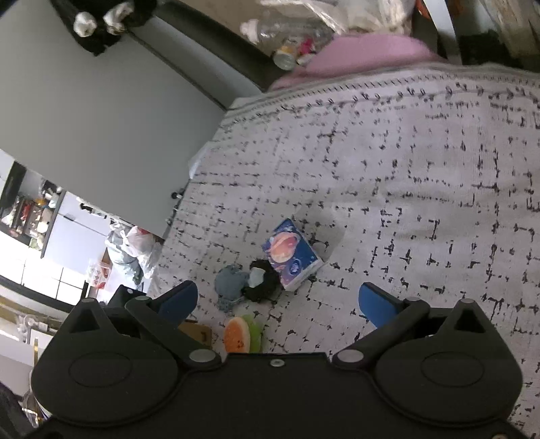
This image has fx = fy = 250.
Question: Which one is less deep in the scene, the cloth at pixel <231, 282> or the plush at pixel <241, 334>?
[a] the plush
[b] the cloth
Answer: a

Question: whats closer to the camera the spot at pixel <152, 353> or the pack at pixel <290, 253>
[a] the spot at pixel <152, 353>
[b] the pack at pixel <290, 253>
Answer: a

Question: Can you estimate how far the spot at pixel <296, 46> is from the cloth at pixel <231, 282>?
[a] 13 in
[b] 23 in
Answer: b

Question: Which is nearer to the camera, would you say: the spot at pixel <331, 125> or the spot at pixel <278, 253>?
[a] the spot at pixel <331, 125>
[b] the spot at pixel <278, 253>
Answer: b

Question: What is the depth value of the spot at pixel <349, 341>?
[a] 1 in
[b] 8 in
[c] 5 in
[d] 3 in
Answer: b

Question: From where the camera is, is the spot at pixel <74, 106> the more distant one compared to the spot at pixel <319, 91>?
[a] No
[b] Yes
Answer: b

Question: How far back from the lens is the spot at pixel <296, 46>?
[a] 21 in
[b] 37 in
[c] 68 in
Answer: a

